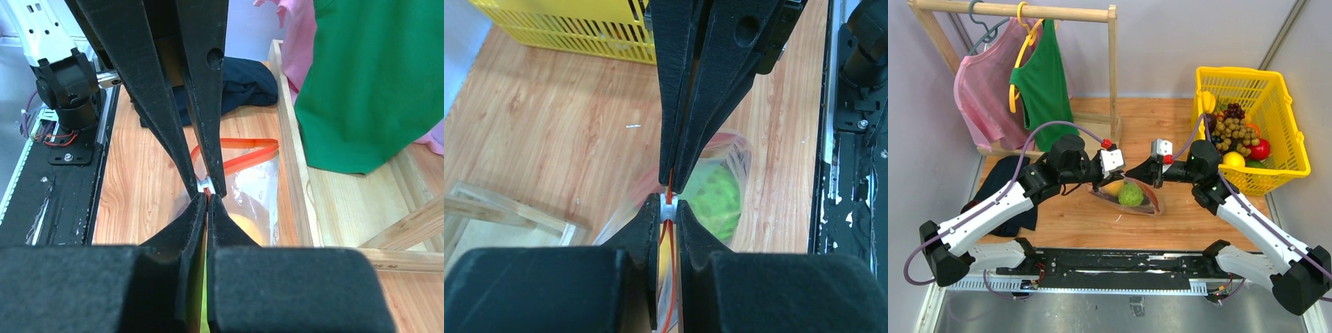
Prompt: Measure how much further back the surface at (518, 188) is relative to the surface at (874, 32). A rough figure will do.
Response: Around 16 centimetres

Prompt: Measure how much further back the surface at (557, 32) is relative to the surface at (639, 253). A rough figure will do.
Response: Around 40 centimetres

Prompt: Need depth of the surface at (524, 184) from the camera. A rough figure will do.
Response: Around 47 centimetres

